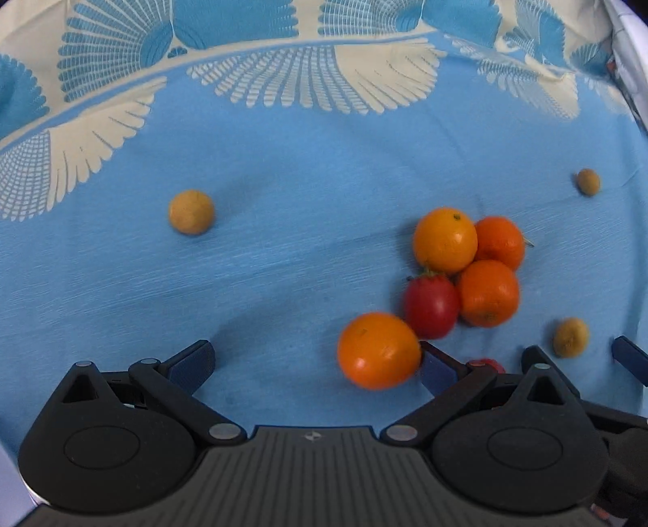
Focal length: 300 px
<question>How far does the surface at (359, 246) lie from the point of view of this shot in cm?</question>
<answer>16.6cm.</answer>
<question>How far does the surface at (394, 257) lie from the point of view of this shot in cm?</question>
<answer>16.3cm.</answer>
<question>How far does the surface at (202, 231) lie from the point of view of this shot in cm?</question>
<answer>16.3cm.</answer>
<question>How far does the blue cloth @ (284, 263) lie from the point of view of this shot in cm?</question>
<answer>16.1cm.</answer>
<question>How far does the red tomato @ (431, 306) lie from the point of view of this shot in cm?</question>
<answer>13.5cm.</answer>
